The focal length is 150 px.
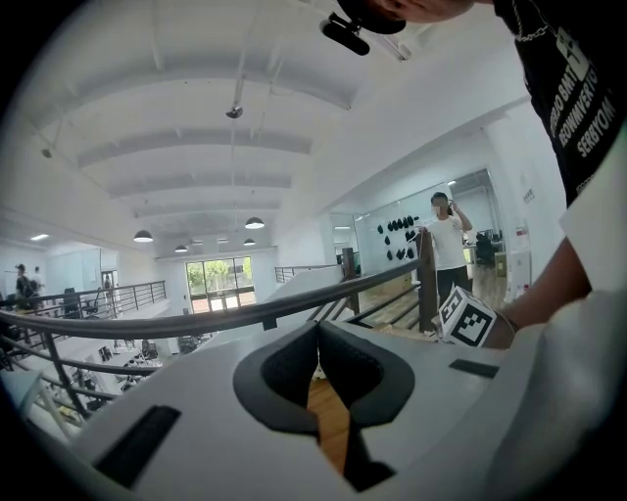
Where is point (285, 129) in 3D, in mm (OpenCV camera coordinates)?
(-576, -2348, 2408)

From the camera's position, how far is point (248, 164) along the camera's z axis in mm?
3230

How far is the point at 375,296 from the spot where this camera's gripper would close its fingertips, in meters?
3.92

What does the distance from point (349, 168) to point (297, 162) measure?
1945 mm

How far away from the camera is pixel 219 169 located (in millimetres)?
3112

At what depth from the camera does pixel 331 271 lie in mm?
2499

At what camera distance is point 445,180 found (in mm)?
2237

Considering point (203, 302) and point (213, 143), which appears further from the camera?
point (203, 302)

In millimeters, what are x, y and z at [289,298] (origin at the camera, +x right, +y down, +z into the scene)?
(-114, 223, 638)

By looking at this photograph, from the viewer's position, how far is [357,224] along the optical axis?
424.2 centimetres

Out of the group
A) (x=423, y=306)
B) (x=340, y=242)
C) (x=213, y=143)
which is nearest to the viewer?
(x=423, y=306)

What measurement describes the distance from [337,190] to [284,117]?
5.469ft

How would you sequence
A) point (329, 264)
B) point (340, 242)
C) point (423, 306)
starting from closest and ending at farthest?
point (423, 306) < point (329, 264) < point (340, 242)

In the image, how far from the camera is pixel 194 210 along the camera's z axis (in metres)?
3.97

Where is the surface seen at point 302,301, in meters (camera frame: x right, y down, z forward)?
(-0.058, 0.241, 0.653)

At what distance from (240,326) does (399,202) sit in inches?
156.59

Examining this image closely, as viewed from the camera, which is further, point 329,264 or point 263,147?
point 329,264

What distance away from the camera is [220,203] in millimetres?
4434

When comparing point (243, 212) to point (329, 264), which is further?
point (243, 212)

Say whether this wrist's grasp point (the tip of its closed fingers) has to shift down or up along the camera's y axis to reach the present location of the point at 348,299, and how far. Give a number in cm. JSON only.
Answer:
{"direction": "down", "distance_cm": 82.9}

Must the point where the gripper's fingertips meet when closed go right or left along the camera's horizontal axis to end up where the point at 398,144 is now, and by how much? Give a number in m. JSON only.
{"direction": "right", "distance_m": 0.988}

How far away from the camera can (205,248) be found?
15.648ft

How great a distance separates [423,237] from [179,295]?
787.6cm

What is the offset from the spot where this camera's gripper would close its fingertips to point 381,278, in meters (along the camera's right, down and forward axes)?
(0.426, 0.138, 0.800)

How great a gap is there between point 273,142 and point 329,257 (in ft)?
9.45

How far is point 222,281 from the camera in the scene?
16.515 feet

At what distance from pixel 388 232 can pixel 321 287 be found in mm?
2511
